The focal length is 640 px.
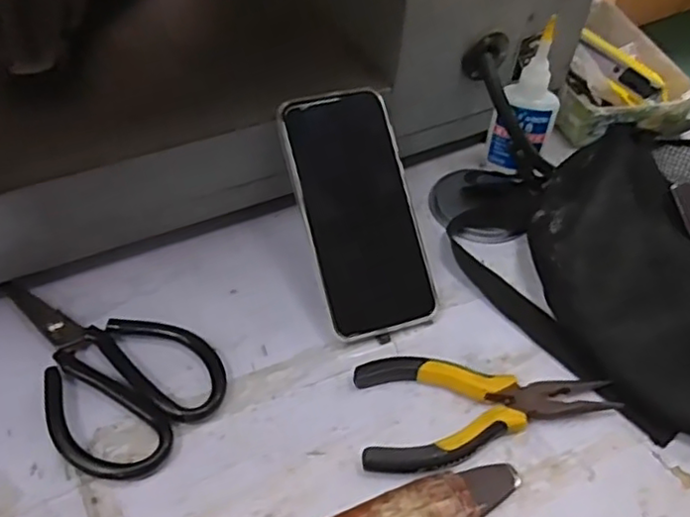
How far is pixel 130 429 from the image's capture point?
1.225 feet

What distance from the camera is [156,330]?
0.42 metres

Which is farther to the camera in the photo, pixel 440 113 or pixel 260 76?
pixel 440 113

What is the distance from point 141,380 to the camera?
38.7cm

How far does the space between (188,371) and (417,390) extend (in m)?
0.14

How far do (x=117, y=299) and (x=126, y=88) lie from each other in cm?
14.3

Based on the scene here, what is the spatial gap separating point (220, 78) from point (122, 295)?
0.541 feet

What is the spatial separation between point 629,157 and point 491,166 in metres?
0.12

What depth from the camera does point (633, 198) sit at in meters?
0.43

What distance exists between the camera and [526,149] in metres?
0.49

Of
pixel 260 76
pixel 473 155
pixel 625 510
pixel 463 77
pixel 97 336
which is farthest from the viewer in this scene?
pixel 473 155

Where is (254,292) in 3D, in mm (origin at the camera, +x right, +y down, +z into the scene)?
(-63, 24, 445)

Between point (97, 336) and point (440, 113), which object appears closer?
point (97, 336)

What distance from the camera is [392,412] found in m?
0.39

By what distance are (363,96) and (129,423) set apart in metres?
0.26

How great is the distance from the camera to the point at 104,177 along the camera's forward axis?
40.1 cm

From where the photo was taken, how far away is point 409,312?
1.393 ft

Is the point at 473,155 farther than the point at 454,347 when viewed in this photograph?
Yes

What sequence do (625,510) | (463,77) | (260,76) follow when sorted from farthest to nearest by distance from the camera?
(463,77), (260,76), (625,510)

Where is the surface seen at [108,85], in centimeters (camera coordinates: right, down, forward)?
(-16.0, -11.7, 43.1)

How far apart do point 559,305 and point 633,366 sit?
5.9 centimetres

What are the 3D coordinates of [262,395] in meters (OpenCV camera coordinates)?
(-0.051, 0.085, 0.393)

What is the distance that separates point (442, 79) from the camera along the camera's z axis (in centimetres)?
48.6
